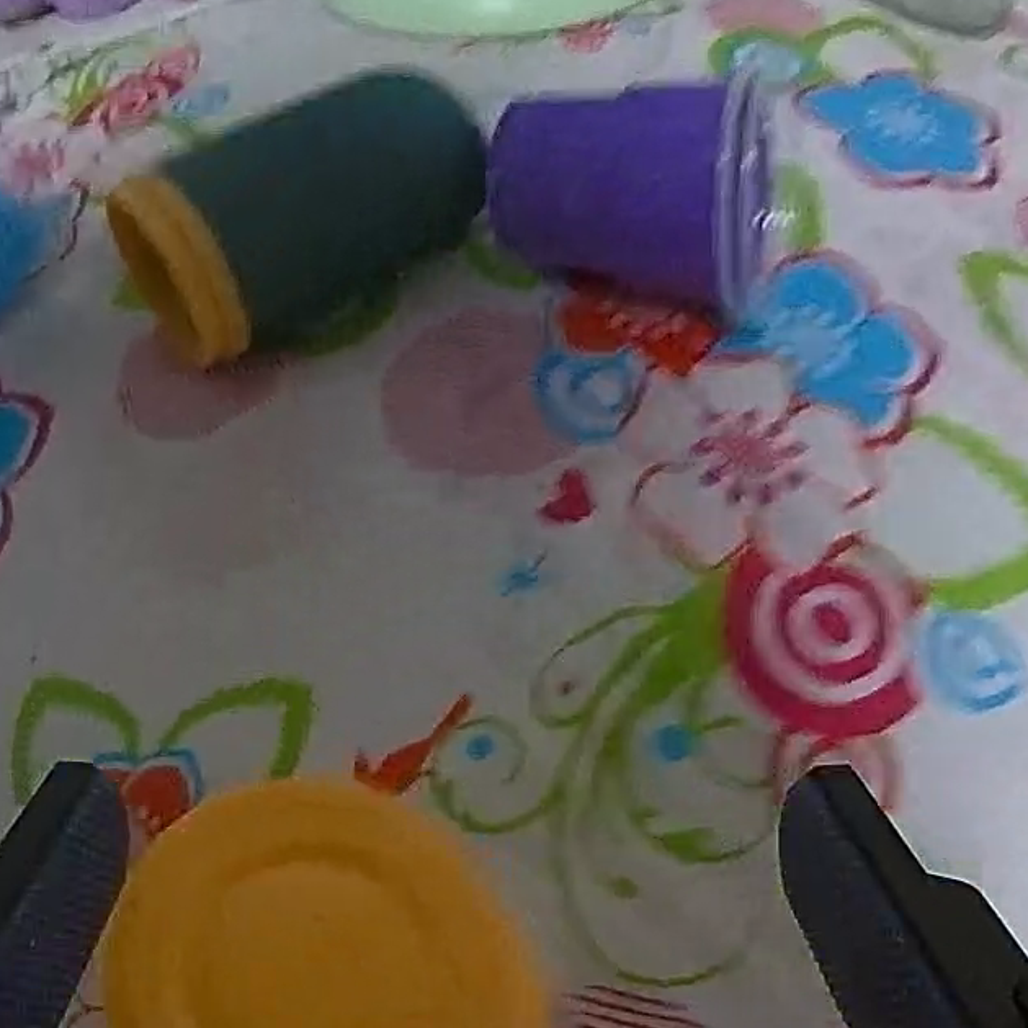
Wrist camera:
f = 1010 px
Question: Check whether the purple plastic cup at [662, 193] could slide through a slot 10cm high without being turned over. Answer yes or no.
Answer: Yes.

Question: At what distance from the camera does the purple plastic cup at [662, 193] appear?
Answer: 25.8cm.

